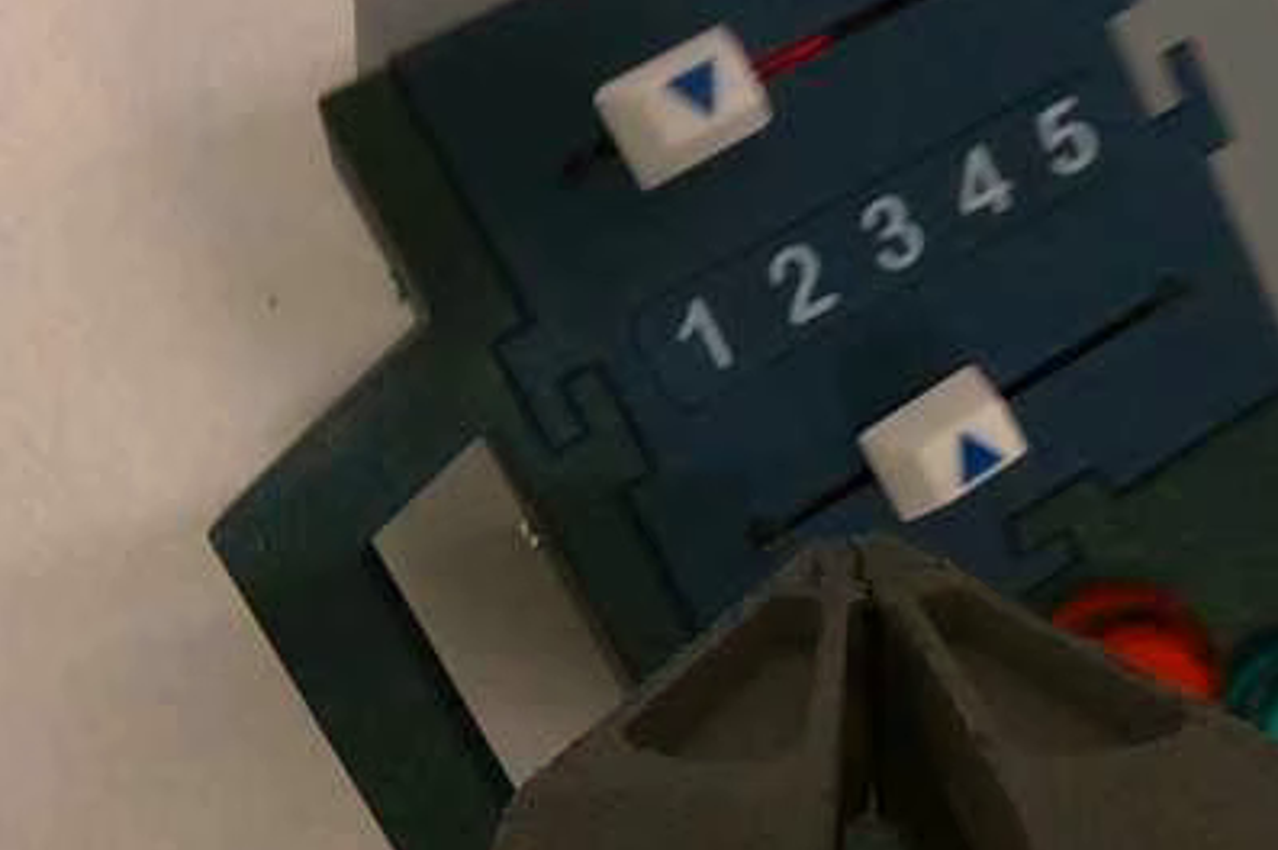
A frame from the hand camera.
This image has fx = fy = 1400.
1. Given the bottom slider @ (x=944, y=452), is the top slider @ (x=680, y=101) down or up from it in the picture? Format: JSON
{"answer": "up"}
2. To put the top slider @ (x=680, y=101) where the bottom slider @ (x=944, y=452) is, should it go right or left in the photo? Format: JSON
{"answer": "right"}
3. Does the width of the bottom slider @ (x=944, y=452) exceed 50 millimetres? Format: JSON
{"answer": false}
